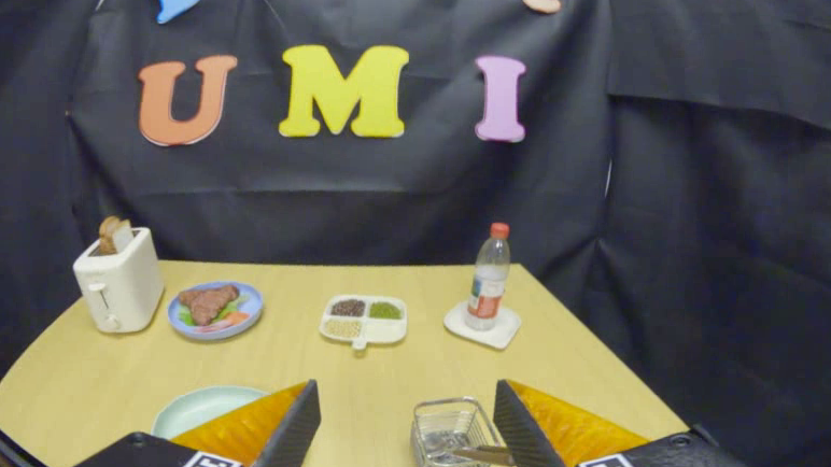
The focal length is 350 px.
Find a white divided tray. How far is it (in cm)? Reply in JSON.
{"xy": [358, 329], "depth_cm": 58.8}
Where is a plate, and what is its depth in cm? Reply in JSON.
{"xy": [249, 297], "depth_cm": 64.9}
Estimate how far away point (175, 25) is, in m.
0.637
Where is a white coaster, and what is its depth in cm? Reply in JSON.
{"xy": [502, 331], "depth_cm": 62.0}
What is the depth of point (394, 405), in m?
0.436
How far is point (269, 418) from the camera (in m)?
0.097
